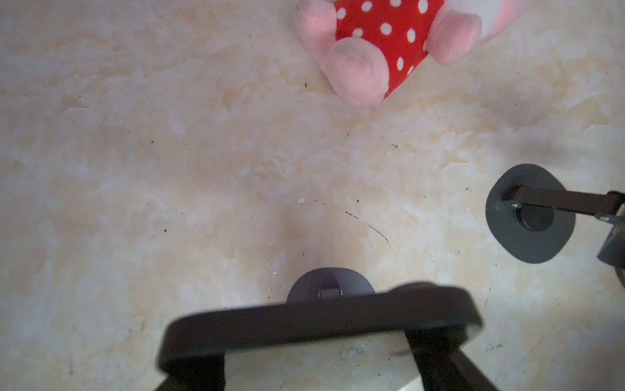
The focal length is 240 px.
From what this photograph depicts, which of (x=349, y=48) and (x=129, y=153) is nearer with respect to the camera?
(x=349, y=48)

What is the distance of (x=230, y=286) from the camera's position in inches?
8.52

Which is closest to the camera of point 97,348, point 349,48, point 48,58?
point 349,48

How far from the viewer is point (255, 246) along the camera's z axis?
0.720 feet

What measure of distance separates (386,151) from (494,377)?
0.21 metres

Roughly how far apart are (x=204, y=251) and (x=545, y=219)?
30.9cm

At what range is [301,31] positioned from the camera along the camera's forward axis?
0.19m

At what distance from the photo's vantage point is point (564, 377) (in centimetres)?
20.5

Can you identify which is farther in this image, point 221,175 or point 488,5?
point 221,175

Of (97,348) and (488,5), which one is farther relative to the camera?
(97,348)

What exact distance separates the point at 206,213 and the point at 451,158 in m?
0.23

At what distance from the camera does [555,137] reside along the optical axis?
0.23 metres

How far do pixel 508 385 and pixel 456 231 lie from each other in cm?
13.3

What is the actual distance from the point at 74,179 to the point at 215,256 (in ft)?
0.45

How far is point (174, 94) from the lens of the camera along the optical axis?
0.762 ft

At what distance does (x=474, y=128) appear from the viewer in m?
0.23

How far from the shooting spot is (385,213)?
8.70 inches

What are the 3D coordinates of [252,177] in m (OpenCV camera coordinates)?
(-0.054, -0.015, 0.225)

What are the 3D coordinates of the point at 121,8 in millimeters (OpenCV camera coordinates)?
(-177, -163, 240)

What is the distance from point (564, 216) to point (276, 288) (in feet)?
0.90

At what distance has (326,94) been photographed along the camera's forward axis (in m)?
0.23

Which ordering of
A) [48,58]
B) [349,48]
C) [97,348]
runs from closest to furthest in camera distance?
[349,48] < [97,348] < [48,58]

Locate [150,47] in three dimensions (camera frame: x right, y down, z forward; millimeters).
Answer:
(-149, -128, 236)
